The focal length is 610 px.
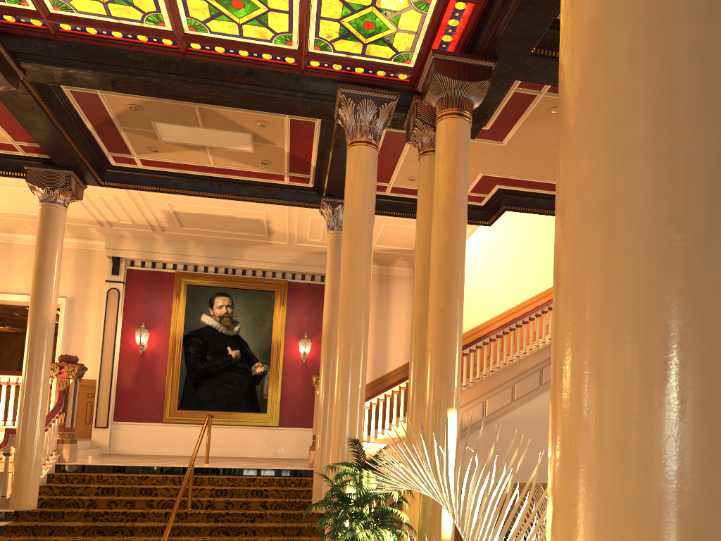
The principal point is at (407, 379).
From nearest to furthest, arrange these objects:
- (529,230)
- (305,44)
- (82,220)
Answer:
(305,44) < (82,220) < (529,230)

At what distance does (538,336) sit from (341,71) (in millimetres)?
6522

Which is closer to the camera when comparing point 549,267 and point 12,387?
point 12,387

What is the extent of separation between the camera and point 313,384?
35.5ft

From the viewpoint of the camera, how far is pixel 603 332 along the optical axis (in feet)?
3.32

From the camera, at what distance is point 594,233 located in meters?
1.05

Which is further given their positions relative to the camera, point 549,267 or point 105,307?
point 549,267

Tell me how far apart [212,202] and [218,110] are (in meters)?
3.71

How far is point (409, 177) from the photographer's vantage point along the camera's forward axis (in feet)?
31.6

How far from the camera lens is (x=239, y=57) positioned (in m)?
6.62

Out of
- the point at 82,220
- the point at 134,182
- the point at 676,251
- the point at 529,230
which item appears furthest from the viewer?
the point at 529,230

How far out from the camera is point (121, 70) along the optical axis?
257 inches

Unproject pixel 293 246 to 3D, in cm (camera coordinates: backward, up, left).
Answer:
(-1387, 301, 264)

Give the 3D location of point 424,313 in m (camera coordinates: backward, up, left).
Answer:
(-6.72, 0.73, -0.17)

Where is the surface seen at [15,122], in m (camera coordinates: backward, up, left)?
(-8.27, 3.47, 5.35)

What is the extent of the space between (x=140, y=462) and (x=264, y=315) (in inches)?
189

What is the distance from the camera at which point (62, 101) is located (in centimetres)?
758

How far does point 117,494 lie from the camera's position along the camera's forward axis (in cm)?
938

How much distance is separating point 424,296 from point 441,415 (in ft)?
5.15

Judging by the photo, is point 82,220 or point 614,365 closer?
point 614,365

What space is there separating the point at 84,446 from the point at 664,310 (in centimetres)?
1406

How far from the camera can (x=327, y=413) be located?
957cm

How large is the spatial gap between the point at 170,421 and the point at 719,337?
46.1 ft
